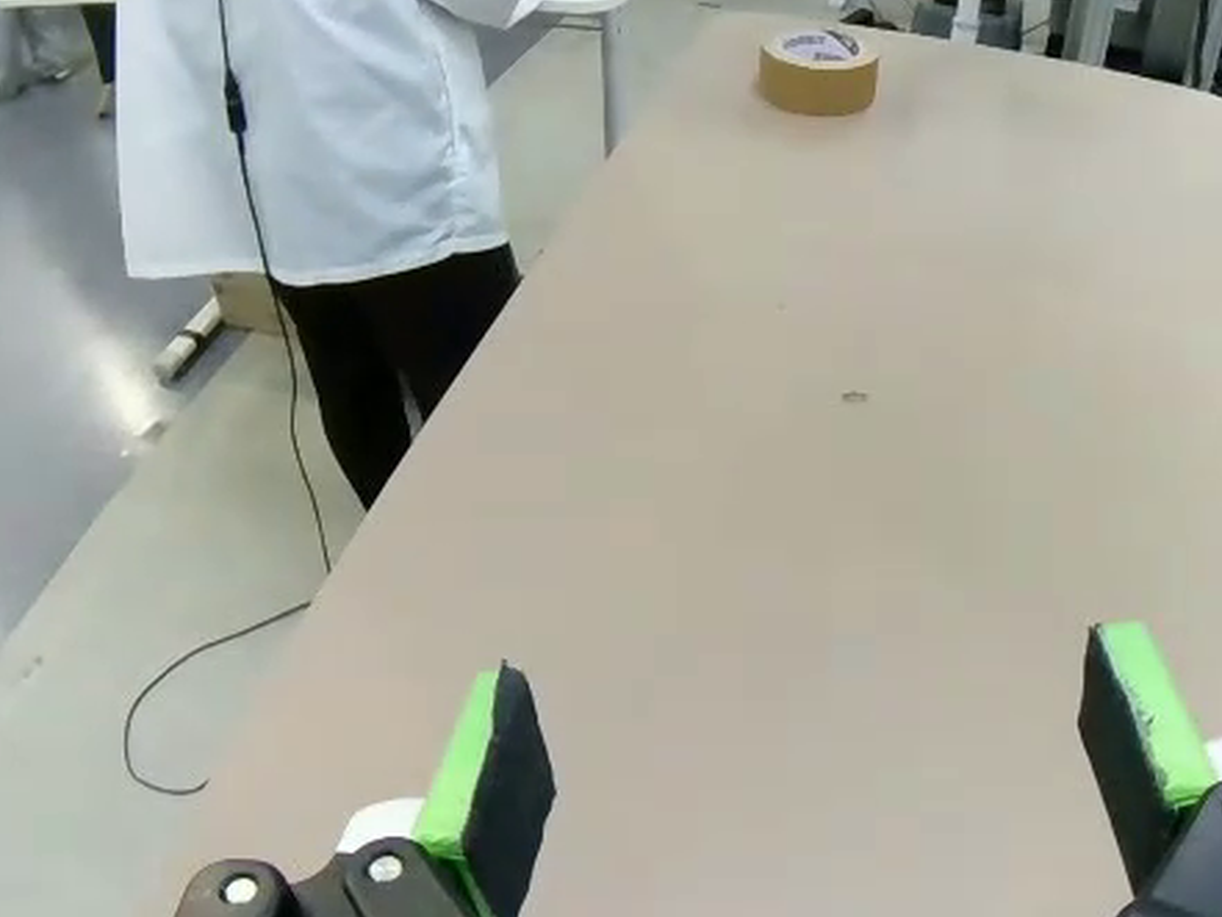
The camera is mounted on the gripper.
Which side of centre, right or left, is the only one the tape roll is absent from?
left
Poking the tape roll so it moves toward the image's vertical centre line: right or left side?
right
